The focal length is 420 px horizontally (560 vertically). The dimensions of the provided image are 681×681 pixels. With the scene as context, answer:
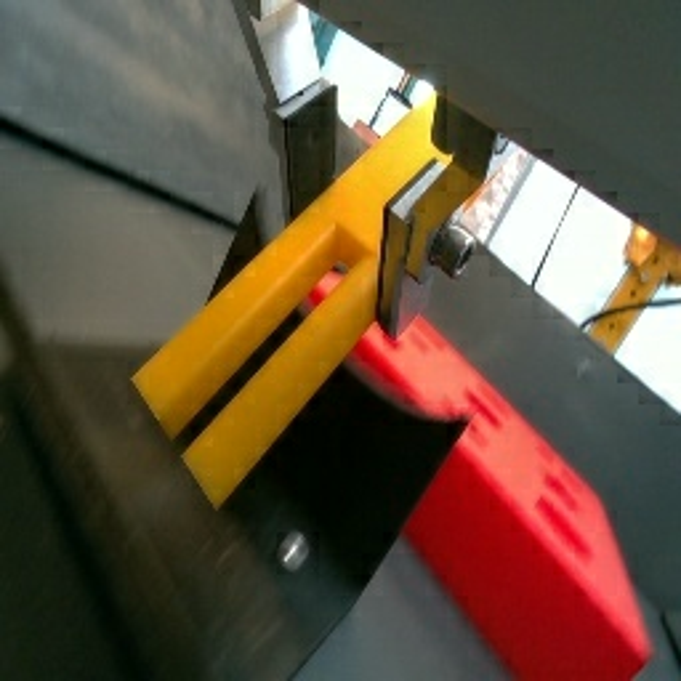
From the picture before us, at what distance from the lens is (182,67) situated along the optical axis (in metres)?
0.39

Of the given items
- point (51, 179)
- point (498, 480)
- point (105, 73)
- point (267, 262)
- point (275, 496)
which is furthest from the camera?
point (105, 73)

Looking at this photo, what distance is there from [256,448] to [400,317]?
51mm

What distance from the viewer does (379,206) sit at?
14.3cm

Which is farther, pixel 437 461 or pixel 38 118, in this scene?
pixel 38 118

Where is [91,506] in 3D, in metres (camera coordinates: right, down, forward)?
(-0.069, 0.036, 0.118)

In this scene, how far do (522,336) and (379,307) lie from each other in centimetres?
46.7

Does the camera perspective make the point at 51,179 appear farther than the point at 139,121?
No

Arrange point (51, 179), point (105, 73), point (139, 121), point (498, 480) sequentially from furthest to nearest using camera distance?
point (139, 121), point (105, 73), point (51, 179), point (498, 480)

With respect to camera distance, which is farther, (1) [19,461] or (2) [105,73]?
(2) [105,73]

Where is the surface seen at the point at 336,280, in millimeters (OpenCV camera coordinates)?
(3, -30, 280)

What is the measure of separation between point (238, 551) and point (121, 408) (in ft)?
0.19

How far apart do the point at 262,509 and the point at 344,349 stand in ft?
0.21

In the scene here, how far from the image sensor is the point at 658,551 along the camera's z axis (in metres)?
0.45

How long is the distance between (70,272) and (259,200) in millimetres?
96

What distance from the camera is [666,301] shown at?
0.50m

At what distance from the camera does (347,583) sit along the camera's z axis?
0.16 meters

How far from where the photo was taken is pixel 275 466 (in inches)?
7.00

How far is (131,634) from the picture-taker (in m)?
0.10

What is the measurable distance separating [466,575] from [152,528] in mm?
156

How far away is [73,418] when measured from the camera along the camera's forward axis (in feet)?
0.43

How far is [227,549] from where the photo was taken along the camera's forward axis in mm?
135

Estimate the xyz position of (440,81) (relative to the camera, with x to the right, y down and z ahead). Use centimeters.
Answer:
(1.9, -3.4, 7.2)
